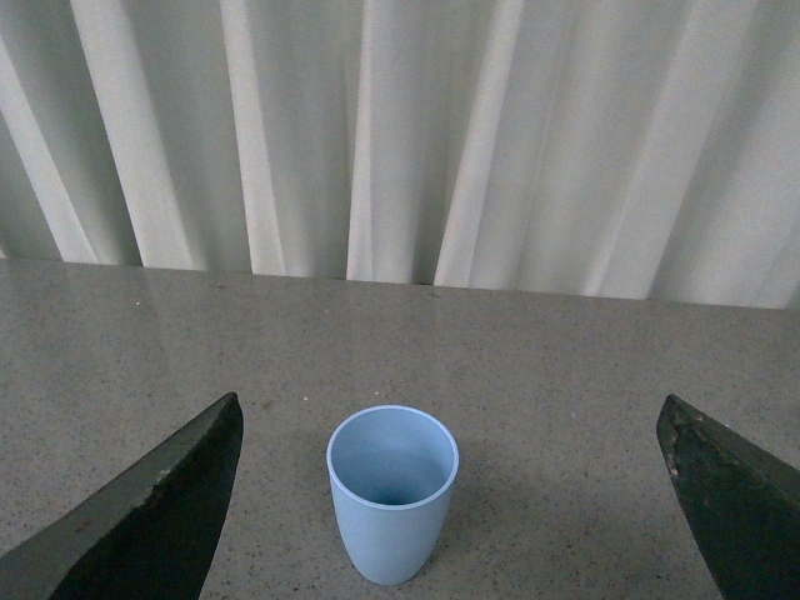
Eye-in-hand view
the blue cup at (393, 456) length (cm): 11
object width the blue cup at (393, 456) (cm): 7
range to the blue cup at (393, 456) (cm): 35
